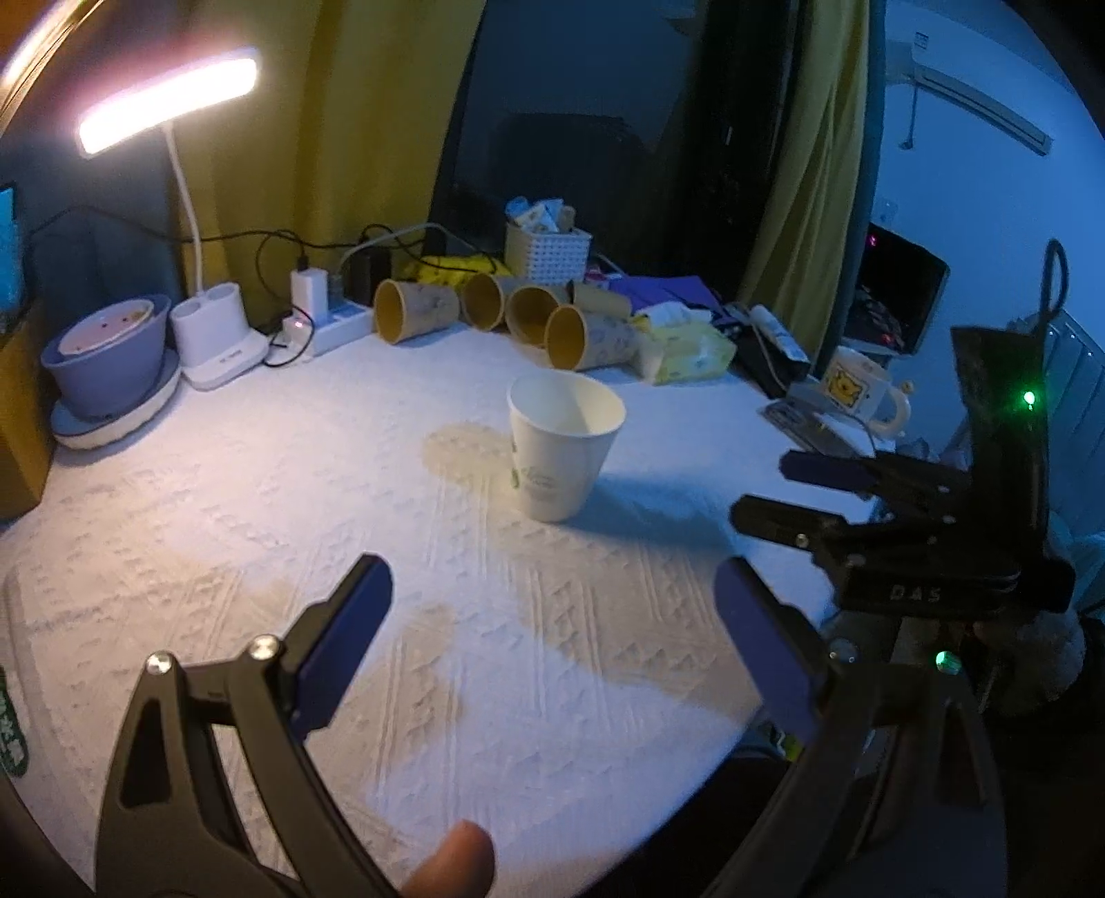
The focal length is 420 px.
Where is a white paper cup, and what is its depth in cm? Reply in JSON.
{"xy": [563, 450], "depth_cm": 23.6}
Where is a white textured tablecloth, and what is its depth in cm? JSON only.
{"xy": [277, 526], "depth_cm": 23.3}
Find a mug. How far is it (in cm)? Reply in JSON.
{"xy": [860, 398], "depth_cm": 45.2}
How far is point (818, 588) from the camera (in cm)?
26.5
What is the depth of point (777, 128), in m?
0.781
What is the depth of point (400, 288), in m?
0.415
